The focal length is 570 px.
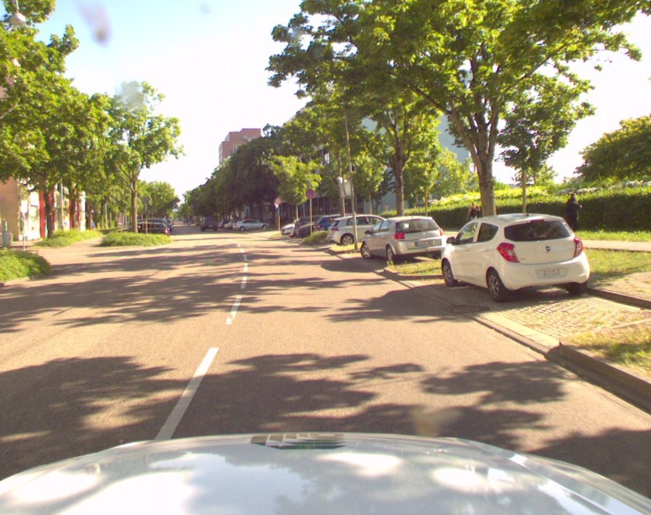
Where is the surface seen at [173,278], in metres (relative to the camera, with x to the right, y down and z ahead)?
(-4.24, 0.54, 15.50)

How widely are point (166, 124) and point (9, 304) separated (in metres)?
28.8

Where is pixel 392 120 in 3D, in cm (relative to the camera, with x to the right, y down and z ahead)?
(299, -620, 2583)

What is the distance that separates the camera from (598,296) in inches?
391

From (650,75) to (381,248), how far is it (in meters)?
8.82

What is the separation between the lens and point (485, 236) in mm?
10836

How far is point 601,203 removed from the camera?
979 inches

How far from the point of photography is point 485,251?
1049 cm

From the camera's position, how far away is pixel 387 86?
14.1 metres

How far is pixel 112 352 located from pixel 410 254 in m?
11.9

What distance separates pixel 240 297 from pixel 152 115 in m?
28.3

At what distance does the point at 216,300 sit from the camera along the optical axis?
10.9 m

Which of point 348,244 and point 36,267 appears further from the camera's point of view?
point 348,244

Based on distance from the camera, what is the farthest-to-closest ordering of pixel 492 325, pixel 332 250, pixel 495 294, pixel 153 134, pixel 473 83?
1. pixel 153 134
2. pixel 332 250
3. pixel 473 83
4. pixel 495 294
5. pixel 492 325

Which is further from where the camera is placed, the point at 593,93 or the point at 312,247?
the point at 312,247

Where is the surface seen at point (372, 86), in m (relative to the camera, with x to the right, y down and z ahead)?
(1.11, -4.19, 13.94)

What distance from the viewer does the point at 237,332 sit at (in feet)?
25.5

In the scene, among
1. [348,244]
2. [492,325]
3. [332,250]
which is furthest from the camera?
[348,244]

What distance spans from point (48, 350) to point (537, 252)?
770cm

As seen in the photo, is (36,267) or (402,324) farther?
(36,267)

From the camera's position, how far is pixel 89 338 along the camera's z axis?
7.76 metres

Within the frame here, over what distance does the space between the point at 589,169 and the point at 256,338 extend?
44620 millimetres

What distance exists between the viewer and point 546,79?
54.8 ft
